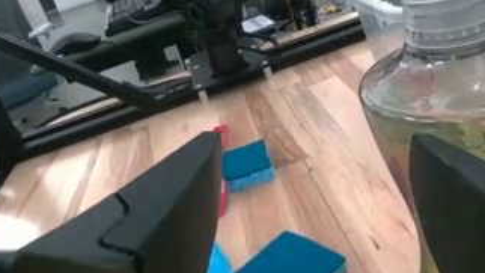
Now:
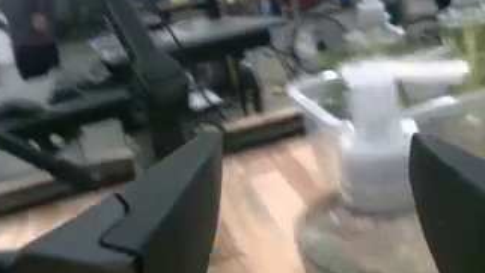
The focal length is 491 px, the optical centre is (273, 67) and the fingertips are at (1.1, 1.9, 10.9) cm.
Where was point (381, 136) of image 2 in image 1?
out of view
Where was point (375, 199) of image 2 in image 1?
[446, 40]
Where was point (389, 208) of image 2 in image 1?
[462, 49]
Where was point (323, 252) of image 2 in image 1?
[389, 103]
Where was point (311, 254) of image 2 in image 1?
[376, 108]
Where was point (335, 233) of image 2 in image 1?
[403, 81]
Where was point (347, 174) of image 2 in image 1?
[411, 19]
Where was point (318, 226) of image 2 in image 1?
[385, 79]
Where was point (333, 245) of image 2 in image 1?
[401, 93]
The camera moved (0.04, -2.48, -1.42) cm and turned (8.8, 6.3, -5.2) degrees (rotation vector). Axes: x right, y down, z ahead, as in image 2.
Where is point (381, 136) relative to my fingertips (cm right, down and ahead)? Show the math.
Same point in image 1: out of view, so can't triangulate
Depth by eye ≈ 15.9 cm
Right of the camera = (x - centre x) · depth / focal length = (381 - 273) · 15.9 / 491 = 3.5 cm
Down from the camera = (y - centre y) · depth / focal length = (136 - 67) · 15.9 / 491 = 2.2 cm
From the fingertips = (right, down, depth) - fingertips = (3.5, 2.2, 15.9) - (1.1, 1.9, 10.9) = (2.4, 0.3, 5.0) cm
If I closed now, would that point be between the fingertips? no
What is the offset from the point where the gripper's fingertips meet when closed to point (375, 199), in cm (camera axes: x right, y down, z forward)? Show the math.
Same point in image 1: (446, 40)
Lens distortion: small
Corrected for the turn = (446, 40) rotated by (-8.8, -6.3, 5.2) degrees = (386, 128)
Disparity in y = 128 - 199 = -71 px
Pixels from centre = 128 - 67 = 61 px
Depth = (focal length · move down - pixels from centre · move ahead) / disparity = (491 · (-2.48) - 61 · (-1.42)) / (-71) = (-1217.68 - (-86.62)) / (-71) = -1131.06 / (-71) = 15.9 cm
Right of the camera = (x - centre x) · depth / focal length = (375 - 273) · 15.9 / 491 = 3.3 cm
Down from the camera = (y - centre y) · depth / focal length = (199 - 67) · 15.9 / 491 = 4.3 cm
From the fingertips = (right, down, depth) - fingertips = (3.3, 4.3, 15.9) - (1.1, 1.9, 10.9) = (2.2, 2.4, 5.0) cm
If I closed now, would that point be between the fingertips? no
